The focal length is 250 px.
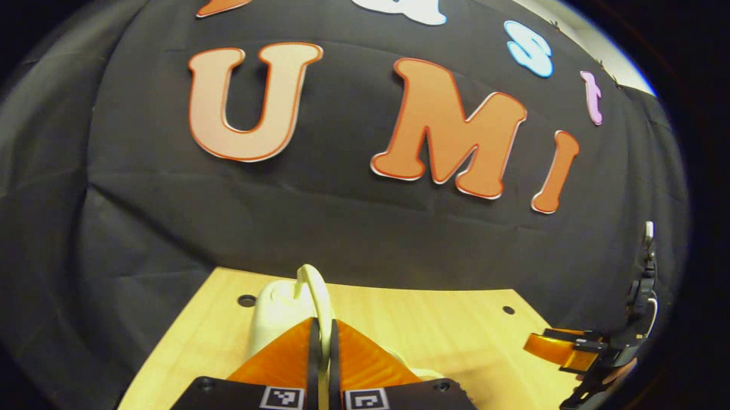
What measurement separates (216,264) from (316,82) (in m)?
0.65

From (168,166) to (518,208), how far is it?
3.248ft

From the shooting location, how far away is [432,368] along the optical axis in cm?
42.3

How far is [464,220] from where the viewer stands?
0.64m

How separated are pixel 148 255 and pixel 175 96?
552mm

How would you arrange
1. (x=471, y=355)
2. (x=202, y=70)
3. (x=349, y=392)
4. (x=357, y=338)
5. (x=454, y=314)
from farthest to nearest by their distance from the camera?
1. (x=454, y=314)
2. (x=471, y=355)
3. (x=202, y=70)
4. (x=357, y=338)
5. (x=349, y=392)

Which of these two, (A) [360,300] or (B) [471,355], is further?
(A) [360,300]

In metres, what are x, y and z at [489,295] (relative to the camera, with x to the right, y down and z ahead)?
(0.478, 0.362, 0.757)

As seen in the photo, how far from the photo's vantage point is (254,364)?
75 mm

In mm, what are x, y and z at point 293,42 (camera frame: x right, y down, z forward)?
(-127, -391, 385)

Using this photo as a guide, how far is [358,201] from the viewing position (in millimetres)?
581

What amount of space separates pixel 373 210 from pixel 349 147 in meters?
0.18

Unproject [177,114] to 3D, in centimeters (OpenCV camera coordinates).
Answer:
(-42.0, -25.6, 40.4)

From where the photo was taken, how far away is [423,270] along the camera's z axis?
2.310 feet

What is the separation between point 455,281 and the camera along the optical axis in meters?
0.74

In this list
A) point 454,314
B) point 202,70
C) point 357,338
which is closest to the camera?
point 357,338

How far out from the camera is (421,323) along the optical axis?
0.59 meters

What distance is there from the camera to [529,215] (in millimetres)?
656

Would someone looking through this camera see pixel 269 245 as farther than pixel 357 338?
Yes

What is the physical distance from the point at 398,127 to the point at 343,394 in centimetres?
52.0

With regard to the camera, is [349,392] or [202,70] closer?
[349,392]

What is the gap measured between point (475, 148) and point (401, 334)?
0.56m

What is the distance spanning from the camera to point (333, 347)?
0.10 metres
